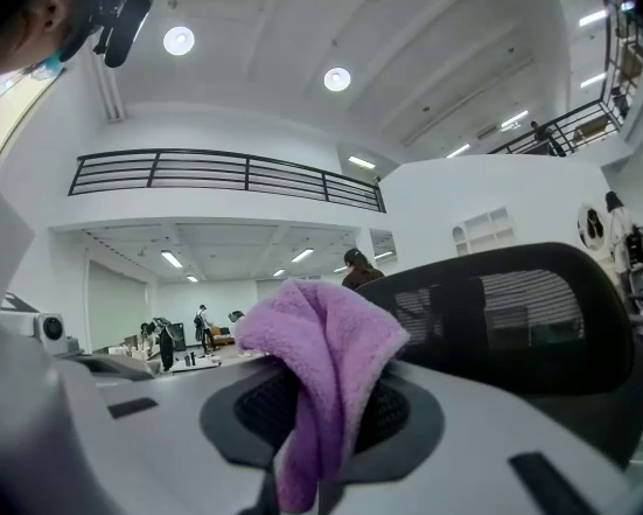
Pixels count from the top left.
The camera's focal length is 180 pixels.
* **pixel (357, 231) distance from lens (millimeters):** 3382
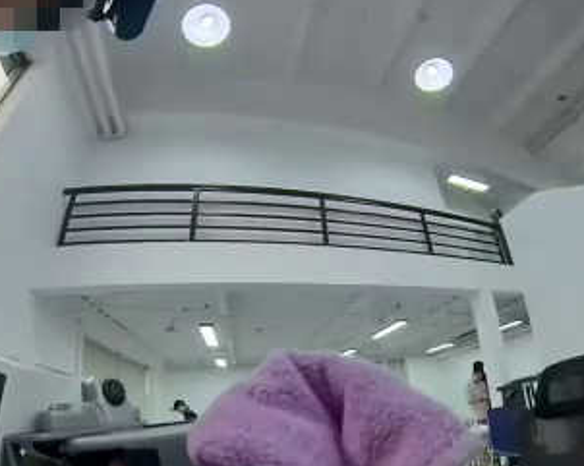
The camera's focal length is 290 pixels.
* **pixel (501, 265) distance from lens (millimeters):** 3544
